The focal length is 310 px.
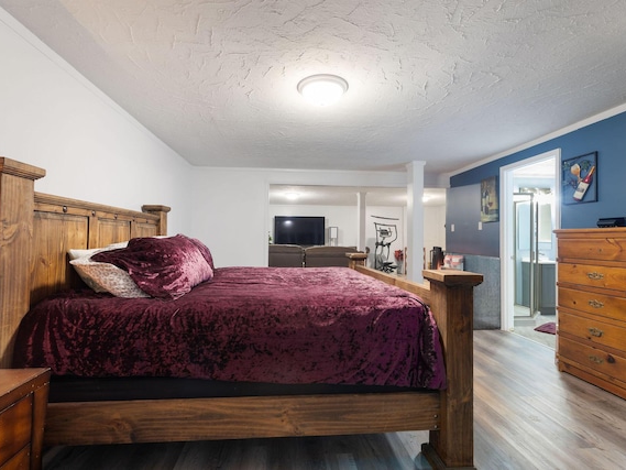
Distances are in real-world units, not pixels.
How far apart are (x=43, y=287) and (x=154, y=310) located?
642mm

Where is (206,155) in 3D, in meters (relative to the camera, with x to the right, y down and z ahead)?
(-1.44, -1.06, 4.18)

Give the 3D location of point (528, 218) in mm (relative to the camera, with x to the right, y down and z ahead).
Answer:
(3211, -247, 4794)

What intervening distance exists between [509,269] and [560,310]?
4.07 feet

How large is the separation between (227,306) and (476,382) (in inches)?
84.3

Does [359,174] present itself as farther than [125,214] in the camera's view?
Yes

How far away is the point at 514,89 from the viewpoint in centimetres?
233

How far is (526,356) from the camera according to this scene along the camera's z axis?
3.13m

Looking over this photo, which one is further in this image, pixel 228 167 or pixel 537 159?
pixel 228 167

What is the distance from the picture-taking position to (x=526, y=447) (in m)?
1.70

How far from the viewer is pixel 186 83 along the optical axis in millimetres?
2189

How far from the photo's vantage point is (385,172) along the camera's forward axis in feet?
17.1

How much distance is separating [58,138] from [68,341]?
1354mm

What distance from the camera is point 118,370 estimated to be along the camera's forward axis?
4.22ft

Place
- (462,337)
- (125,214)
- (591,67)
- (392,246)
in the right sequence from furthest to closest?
(392,246) > (125,214) > (591,67) > (462,337)

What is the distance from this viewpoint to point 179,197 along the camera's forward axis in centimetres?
426

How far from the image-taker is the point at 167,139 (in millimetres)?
3472

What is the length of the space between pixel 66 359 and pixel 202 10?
1667 millimetres

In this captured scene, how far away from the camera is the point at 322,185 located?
515 cm

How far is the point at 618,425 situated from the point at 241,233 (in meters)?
4.39

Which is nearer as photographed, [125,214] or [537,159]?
[125,214]

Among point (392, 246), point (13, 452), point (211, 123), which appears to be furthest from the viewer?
point (392, 246)

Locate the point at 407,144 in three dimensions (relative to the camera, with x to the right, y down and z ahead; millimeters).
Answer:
(1095, -1051, 3698)
